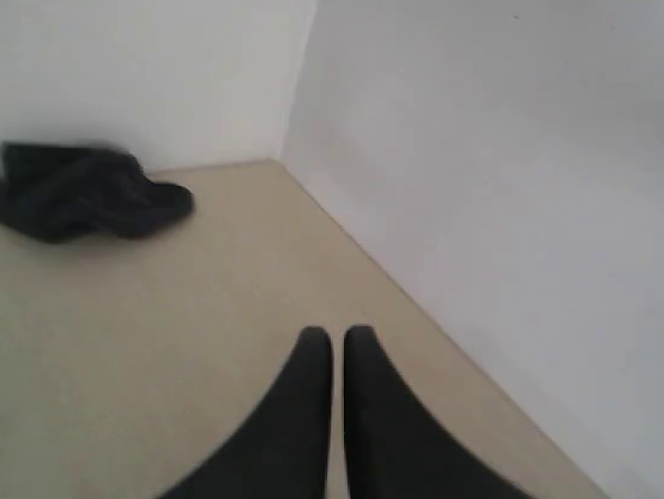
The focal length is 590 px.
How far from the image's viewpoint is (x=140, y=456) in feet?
1.522

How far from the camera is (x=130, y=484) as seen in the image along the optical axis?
446mm

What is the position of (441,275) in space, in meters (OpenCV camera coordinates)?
(0.117, 0.027, 0.629)

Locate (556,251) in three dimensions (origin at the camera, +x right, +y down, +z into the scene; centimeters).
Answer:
(19.6, 0.1, 51.4)

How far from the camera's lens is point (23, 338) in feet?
1.694

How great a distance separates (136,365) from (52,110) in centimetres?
29.7

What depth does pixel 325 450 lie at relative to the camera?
0.251 feet

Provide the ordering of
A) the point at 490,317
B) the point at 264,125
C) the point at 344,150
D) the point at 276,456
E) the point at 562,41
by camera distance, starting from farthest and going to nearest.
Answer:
the point at 264,125 > the point at 344,150 > the point at 490,317 > the point at 562,41 > the point at 276,456

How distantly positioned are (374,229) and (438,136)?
6.04 inches

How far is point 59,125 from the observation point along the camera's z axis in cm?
64.5

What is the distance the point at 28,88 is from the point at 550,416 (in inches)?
23.72

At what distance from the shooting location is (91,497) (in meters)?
0.433

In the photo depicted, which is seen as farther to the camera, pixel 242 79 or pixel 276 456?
pixel 242 79

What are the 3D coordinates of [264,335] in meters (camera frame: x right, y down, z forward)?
(-0.066, 0.084, 0.589)

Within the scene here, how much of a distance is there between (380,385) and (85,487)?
415 mm

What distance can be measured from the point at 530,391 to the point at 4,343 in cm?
47.0

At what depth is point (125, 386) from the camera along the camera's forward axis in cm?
50.7

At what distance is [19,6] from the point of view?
1.766 ft

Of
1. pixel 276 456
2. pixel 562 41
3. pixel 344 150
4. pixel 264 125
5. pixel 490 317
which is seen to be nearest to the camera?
pixel 276 456

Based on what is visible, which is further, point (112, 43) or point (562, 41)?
point (112, 43)

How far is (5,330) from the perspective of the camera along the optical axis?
518 mm

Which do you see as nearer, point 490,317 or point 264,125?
point 490,317

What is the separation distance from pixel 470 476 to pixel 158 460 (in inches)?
17.42
